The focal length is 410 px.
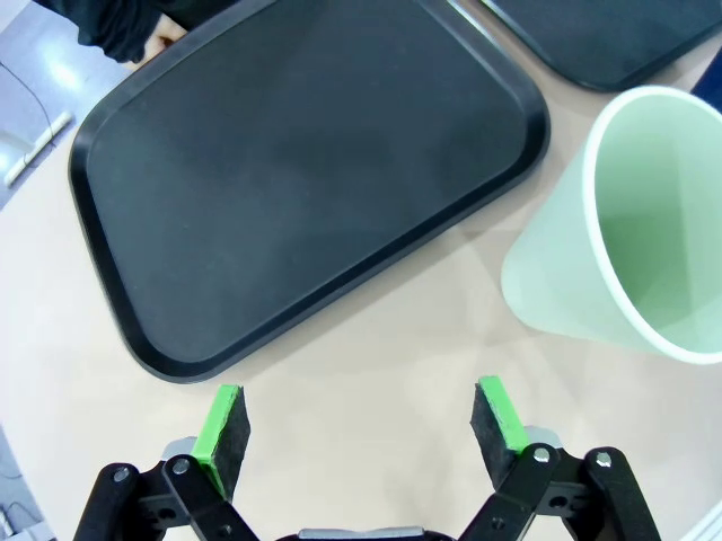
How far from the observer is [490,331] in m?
0.24

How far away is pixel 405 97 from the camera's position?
268 millimetres

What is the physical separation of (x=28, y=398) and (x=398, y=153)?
1.275 ft

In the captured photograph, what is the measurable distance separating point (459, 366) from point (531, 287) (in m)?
0.09

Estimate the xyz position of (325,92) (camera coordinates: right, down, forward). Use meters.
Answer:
(-0.026, -0.134, 0.275)

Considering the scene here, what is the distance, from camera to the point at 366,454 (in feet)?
0.80

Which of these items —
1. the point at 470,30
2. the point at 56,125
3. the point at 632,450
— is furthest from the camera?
the point at 56,125

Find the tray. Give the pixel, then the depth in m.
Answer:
[305, 168], 0.269 m

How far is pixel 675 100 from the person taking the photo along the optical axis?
0.10 metres

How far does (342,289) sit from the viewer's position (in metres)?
0.25

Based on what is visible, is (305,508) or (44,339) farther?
(44,339)

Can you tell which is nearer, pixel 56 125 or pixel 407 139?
pixel 407 139

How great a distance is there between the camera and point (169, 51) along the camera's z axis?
0.955ft

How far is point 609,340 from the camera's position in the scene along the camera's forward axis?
0.13 meters

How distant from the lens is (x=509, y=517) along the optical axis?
71 millimetres

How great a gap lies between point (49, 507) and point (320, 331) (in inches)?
13.15

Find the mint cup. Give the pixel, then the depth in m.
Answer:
(616, 242), 0.199 m

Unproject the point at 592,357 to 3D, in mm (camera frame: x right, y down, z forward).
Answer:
(153, 53, 235)

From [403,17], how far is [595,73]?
15.9 cm
